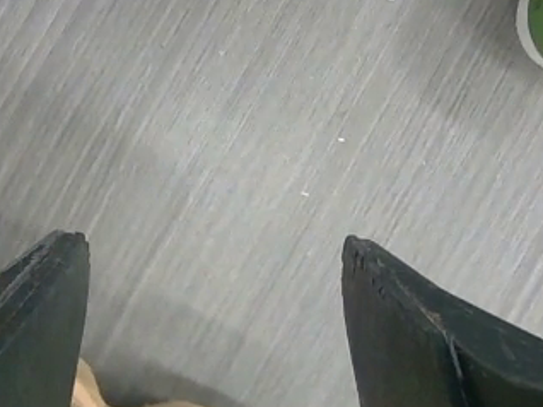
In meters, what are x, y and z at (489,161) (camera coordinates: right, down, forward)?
(0.122, -0.024, 0.383)

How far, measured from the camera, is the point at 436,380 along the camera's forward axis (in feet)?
0.29

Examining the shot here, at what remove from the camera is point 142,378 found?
0.35 metres

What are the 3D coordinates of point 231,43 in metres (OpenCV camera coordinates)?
(-0.021, -0.082, 0.338)

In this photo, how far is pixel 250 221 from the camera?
0.35 m

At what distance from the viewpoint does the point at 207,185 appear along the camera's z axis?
1.132 feet

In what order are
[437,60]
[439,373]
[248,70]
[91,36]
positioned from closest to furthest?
[439,373], [91,36], [248,70], [437,60]

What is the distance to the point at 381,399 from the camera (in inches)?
4.60

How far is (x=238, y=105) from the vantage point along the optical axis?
1.127 ft

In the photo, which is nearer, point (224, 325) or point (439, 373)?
point (439, 373)

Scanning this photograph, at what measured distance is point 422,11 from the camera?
0.36 m

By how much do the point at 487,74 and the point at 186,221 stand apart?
0.18 metres

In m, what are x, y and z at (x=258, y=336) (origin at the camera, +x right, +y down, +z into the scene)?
(-0.007, 0.070, 0.363)

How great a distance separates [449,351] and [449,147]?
30.5 cm

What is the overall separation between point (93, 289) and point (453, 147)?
0.683ft

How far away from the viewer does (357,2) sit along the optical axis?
13.86 inches

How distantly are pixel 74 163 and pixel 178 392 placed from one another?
0.432 ft

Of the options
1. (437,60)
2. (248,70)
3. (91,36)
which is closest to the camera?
(91,36)

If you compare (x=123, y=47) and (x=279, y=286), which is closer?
(x=123, y=47)

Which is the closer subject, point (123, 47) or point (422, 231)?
point (123, 47)

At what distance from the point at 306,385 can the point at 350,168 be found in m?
0.12

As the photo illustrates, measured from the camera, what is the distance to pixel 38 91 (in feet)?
1.04

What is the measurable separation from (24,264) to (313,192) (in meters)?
0.25
